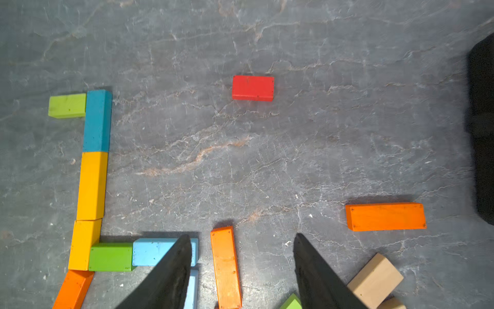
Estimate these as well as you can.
Operator: The orange block near (225,267) is on the left or the right of the end effector? Format: JSON
Robot: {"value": "left"}
Operator: I want to point straight at the orange block near (225,267). In my camera view, up or down? Format: JSON
Robot: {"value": "down"}
Operator: how far to the red block near (252,88) from gripper tips in each direction
Report lengths in inches. Roughly is fine. Format: JSON Count right and up and forward as positive.
Robot: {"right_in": 0, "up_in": 2, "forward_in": 8}
